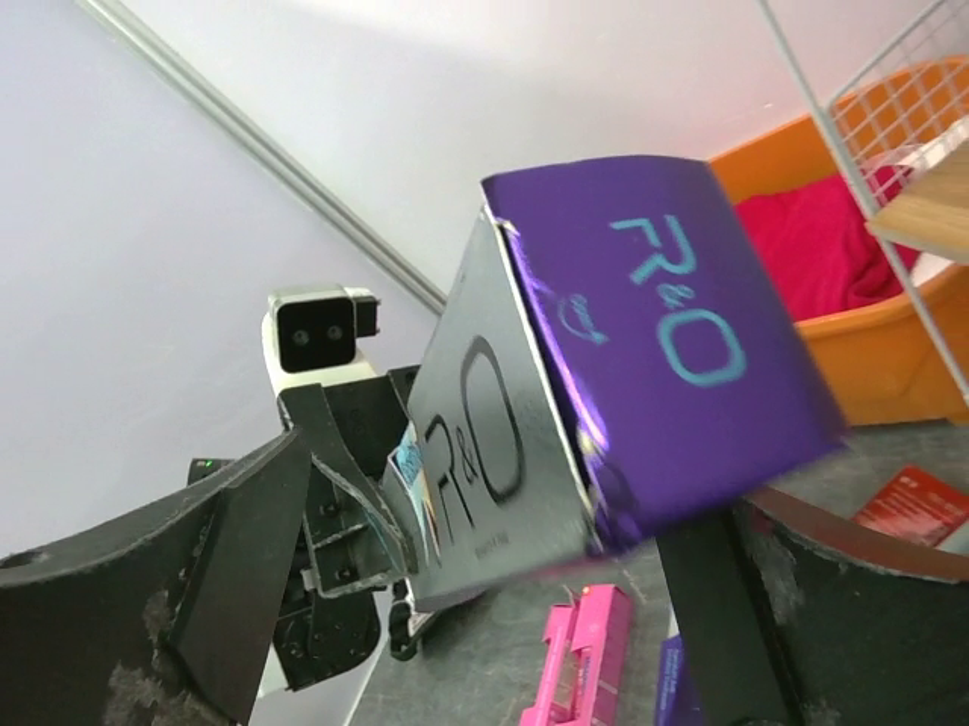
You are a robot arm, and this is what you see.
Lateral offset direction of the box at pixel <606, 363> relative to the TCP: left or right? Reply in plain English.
Confirmed: right.
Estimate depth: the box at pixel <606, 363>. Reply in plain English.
The depth is 7.3 centimeters.
